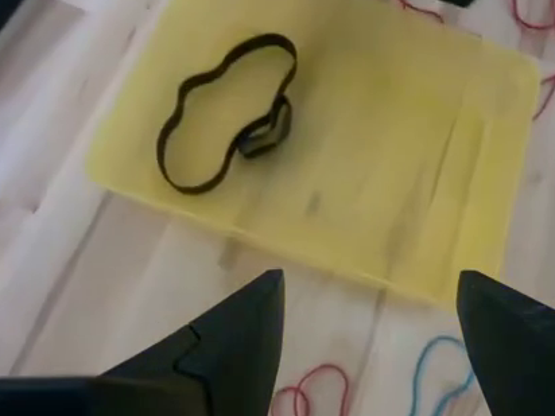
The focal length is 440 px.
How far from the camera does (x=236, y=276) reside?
0.31 metres

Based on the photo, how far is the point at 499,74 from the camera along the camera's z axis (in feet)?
1.16

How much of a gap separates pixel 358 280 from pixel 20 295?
23.0 centimetres

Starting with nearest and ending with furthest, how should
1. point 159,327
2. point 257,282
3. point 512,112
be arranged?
point 257,282 → point 159,327 → point 512,112

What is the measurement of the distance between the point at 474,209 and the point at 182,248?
22.2cm

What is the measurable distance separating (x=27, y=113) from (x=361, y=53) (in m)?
0.26

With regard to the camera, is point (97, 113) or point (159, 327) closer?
point (159, 327)

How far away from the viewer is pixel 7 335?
1.009ft

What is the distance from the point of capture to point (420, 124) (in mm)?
342

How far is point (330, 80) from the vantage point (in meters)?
0.35

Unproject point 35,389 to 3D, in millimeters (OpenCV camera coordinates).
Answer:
(-19, 15, 37)

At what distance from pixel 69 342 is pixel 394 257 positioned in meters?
0.23

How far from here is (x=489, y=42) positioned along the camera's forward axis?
1.191 ft

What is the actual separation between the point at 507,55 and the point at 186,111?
0.28 metres

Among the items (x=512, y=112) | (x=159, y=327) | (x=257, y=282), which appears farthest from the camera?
(x=512, y=112)

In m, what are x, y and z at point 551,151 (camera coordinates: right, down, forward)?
(0.227, -0.047, 0.335)

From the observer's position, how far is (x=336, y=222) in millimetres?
322

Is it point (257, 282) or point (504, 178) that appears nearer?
point (257, 282)

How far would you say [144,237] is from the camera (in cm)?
32.3

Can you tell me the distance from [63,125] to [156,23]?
11.0 centimetres

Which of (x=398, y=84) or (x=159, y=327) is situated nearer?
(x=159, y=327)

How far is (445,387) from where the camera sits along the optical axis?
0.29 metres

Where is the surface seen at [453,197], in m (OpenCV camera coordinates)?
(0.137, -0.009, 0.326)
